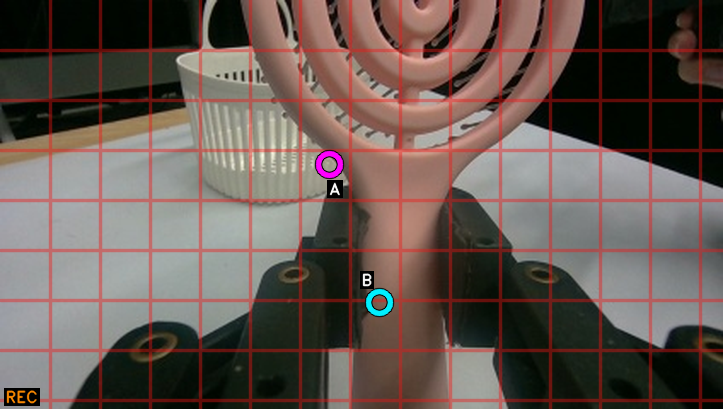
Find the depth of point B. 87 millimeters
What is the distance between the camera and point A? 310 millimeters
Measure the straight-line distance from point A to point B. 232 millimeters
